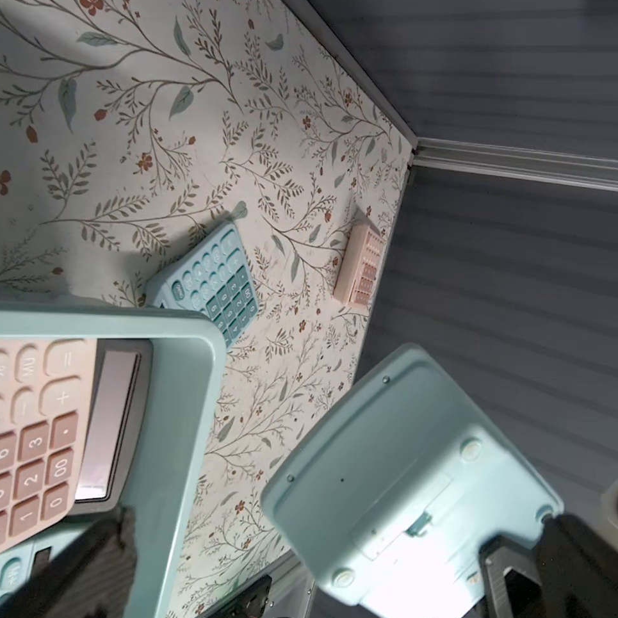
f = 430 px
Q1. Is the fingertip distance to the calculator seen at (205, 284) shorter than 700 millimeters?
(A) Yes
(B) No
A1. (A)

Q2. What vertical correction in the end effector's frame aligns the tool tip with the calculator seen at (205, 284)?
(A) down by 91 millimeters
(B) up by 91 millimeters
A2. (A)

